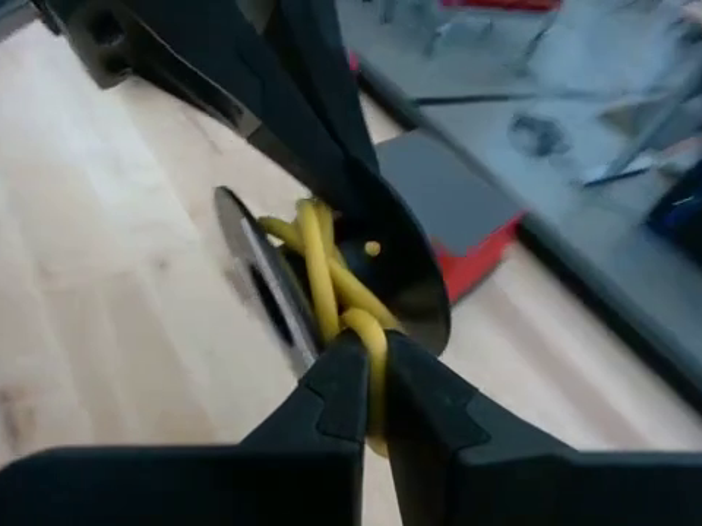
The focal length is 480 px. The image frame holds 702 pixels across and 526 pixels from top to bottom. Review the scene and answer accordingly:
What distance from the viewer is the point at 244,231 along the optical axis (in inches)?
5.02

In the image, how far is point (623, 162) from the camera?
96.40 inches

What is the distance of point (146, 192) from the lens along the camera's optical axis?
0.29 metres

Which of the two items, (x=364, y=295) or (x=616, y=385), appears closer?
(x=364, y=295)

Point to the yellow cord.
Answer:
[363, 335]

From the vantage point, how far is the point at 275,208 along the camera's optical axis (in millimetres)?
322

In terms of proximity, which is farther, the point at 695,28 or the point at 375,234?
the point at 695,28

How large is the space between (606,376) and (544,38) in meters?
3.94

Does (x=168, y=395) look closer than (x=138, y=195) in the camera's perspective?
Yes

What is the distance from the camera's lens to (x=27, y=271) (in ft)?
0.75

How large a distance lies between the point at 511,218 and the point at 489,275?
0.05m

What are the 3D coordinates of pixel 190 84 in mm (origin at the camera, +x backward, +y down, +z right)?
(-121, -47, -42)

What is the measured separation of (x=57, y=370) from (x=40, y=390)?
0.01 metres

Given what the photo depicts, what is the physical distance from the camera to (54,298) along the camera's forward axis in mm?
224

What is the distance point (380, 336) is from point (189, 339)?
0.535 ft

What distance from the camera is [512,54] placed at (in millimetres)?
3414

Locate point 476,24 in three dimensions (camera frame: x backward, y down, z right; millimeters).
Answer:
(-2864, -1434, 745)

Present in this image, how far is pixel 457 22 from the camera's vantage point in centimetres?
278.6
